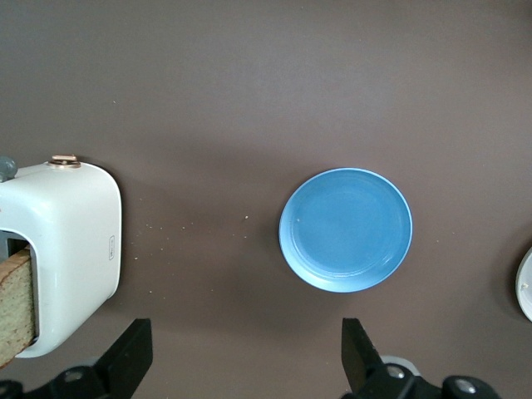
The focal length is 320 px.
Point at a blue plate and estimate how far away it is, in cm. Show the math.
Location: (346, 226)
Edges: (279, 230), (411, 230)
Span in pixels = 411 - 279 = 132 px
Actual span ≈ 19.7 cm
Depth = focal length · actual span / span in pixels = 320 · 19.7 / 132 = 47.8 cm
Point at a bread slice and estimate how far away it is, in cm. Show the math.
Location: (17, 317)
Edges: (17, 253), (17, 353)
Span in pixels = 353 - 253 = 100 px
Actual span ≈ 11.6 cm
Depth = focal length · actual span / span in pixels = 320 · 11.6 / 100 = 37.1 cm
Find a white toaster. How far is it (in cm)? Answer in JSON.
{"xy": [60, 204], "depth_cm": 36.6}
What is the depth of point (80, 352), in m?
0.590
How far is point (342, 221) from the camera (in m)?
0.498
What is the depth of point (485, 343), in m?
0.552
